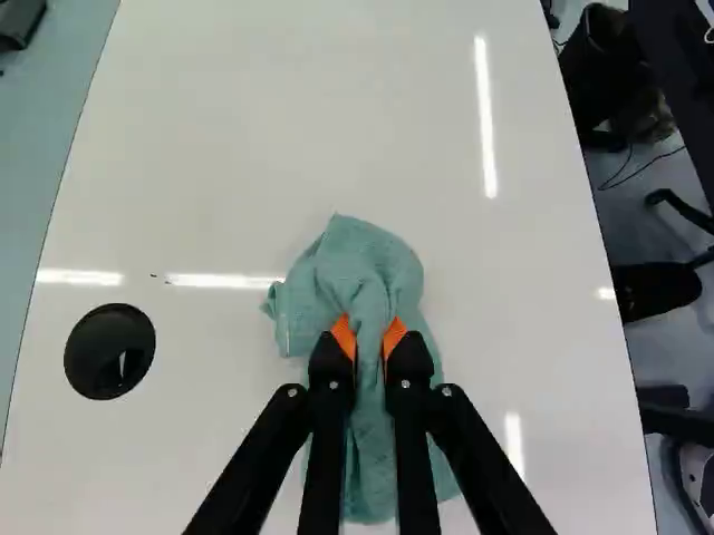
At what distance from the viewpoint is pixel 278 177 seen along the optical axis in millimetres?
294

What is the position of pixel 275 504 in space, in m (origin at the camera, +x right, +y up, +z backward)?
(-0.077, -0.191, -0.224)

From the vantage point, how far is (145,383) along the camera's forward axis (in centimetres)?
24.5

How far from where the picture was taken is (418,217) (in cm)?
28.6

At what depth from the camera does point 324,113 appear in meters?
0.31

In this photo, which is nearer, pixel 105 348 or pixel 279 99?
pixel 105 348

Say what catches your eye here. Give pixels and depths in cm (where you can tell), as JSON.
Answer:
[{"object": "round black grommet", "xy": [109, 351], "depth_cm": 25.1}, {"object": "towel", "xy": [359, 269]}]

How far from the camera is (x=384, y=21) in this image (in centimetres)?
34.8

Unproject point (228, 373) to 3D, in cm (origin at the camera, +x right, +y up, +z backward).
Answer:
(-12.9, -8.8, -24.8)

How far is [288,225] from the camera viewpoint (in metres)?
0.28

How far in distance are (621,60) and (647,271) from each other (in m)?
0.73

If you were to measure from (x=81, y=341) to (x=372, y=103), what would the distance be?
1.307 ft

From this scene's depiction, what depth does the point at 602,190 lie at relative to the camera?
1188 millimetres

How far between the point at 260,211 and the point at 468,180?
231 mm

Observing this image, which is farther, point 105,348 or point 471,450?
point 105,348

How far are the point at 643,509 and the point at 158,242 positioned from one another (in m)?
0.53

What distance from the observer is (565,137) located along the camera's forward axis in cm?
31.2

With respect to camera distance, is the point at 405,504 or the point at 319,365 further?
the point at 319,365
